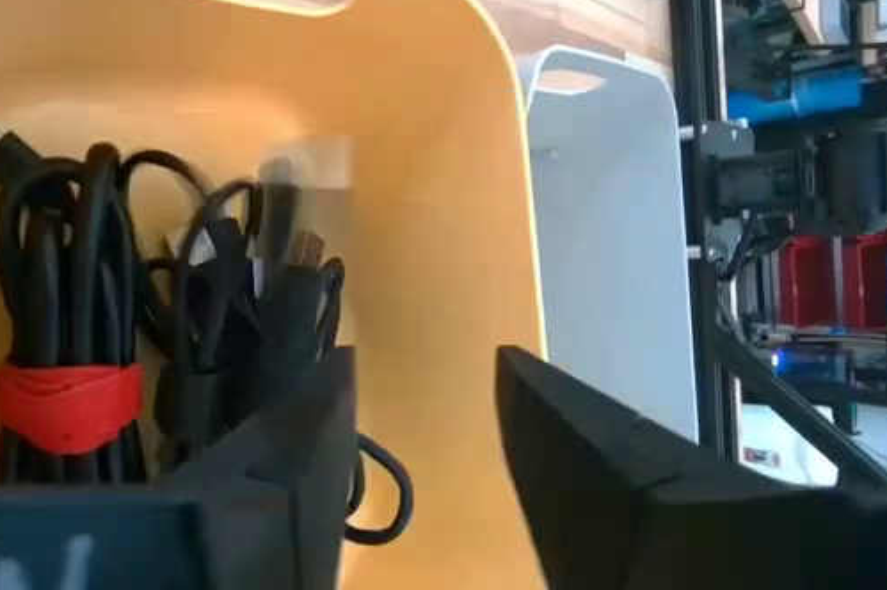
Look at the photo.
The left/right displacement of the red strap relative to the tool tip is 78 millimetres to the left.
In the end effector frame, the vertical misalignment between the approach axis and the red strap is 14 millimetres down.
